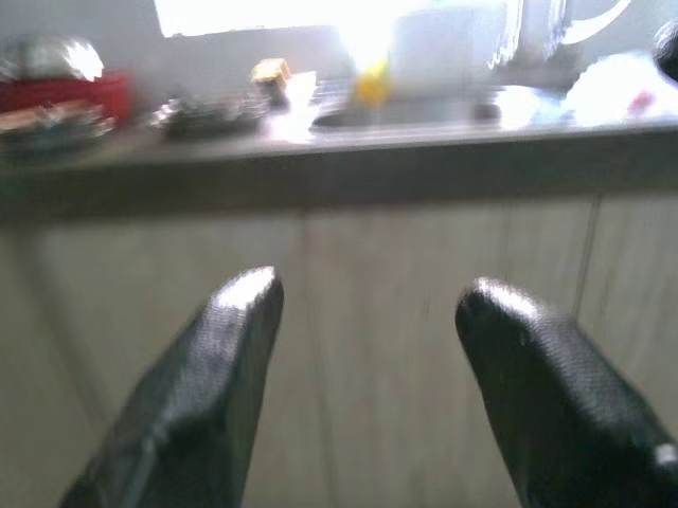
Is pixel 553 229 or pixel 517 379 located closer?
pixel 517 379

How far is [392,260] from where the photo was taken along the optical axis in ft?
1.968

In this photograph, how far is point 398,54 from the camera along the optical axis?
0.984 m

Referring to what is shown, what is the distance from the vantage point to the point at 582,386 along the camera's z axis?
61 millimetres

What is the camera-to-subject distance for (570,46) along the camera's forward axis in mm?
857

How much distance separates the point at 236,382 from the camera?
0.208 ft

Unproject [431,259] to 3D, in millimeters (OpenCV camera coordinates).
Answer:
(120, 8, 595)

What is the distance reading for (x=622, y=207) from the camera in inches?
21.48

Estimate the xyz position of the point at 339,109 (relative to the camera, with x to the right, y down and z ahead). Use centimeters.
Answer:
(-1.0, -31.3, 93.8)

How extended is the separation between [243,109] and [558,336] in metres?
0.665

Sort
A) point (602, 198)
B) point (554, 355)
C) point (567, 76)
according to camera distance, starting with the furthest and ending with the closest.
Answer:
point (567, 76)
point (602, 198)
point (554, 355)

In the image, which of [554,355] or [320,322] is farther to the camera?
[320,322]

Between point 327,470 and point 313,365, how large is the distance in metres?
0.269

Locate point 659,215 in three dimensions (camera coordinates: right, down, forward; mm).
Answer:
(401, -49, 548)

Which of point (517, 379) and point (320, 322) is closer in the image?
point (517, 379)

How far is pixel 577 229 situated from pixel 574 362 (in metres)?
0.569

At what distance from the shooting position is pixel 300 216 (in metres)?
0.574

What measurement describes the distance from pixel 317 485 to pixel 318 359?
0.332 metres

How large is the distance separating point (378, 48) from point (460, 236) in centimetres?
55.9

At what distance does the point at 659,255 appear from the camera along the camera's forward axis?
57.6 cm

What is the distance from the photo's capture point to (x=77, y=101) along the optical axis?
86.5 centimetres

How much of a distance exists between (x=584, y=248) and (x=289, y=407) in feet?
1.735

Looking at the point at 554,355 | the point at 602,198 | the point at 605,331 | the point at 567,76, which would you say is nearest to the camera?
the point at 554,355
